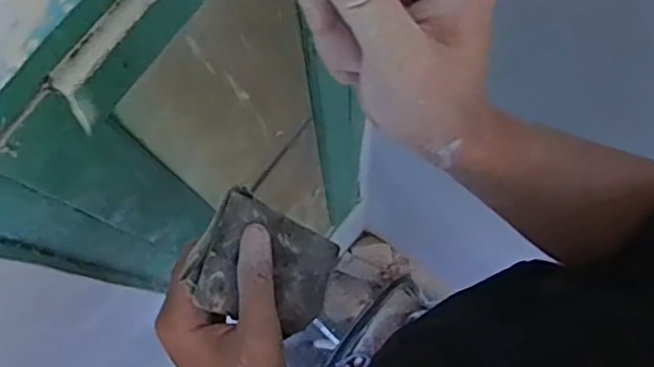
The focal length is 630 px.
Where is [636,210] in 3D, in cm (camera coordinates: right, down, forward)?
(20.6, 1.8, 42.1)

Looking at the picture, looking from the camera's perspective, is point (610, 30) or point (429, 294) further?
point (429, 294)

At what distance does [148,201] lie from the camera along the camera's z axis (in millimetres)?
539

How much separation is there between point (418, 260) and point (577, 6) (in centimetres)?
185.4

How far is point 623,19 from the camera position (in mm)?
502

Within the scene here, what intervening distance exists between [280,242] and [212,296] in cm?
6.2

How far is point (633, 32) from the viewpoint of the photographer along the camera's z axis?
502 millimetres

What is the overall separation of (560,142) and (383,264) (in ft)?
6.421

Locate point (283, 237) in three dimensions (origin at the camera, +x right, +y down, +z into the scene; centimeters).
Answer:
(-2.9, 3.6, 42.3)

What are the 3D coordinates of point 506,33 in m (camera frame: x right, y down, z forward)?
(0.164, -0.138, 0.580)

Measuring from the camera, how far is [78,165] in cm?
40.3

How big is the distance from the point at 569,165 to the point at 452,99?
15.4 centimetres

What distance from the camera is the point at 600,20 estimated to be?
51.7cm

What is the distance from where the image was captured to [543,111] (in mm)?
598

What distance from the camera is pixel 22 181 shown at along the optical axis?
14.16 inches

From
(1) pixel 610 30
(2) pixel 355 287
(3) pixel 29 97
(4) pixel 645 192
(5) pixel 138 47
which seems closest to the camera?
(3) pixel 29 97

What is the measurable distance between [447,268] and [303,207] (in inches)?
47.06

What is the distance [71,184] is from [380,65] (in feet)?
0.817

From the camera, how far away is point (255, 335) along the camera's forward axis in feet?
1.236

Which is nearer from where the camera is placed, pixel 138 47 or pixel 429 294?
pixel 138 47

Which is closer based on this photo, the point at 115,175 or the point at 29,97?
the point at 29,97

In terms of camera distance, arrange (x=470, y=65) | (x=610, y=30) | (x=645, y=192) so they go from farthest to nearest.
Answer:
(x=610, y=30)
(x=645, y=192)
(x=470, y=65)

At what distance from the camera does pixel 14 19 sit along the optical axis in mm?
265
